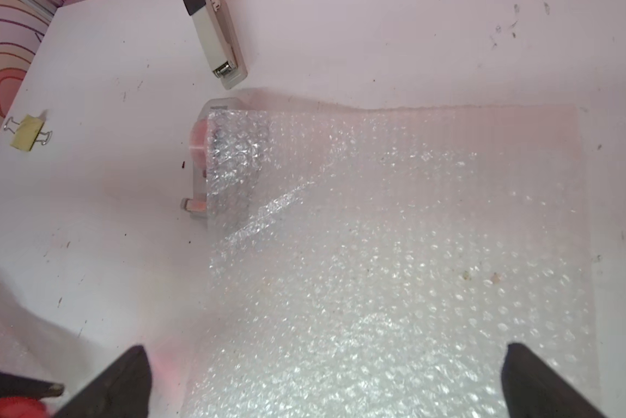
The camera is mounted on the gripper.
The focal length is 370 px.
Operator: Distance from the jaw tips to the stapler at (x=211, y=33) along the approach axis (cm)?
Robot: roughly 38.0 centimetres
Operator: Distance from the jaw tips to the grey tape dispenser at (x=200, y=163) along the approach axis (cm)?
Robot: roughly 24.8 centimetres
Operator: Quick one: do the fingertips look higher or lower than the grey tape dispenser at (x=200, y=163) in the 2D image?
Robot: lower
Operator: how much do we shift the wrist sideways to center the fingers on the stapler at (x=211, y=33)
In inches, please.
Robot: 5.7 inches left
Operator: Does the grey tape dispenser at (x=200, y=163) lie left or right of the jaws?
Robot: left
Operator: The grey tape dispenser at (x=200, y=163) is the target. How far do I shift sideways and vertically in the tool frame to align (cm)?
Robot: 13.0 centimetres left / 7.5 centimetres down
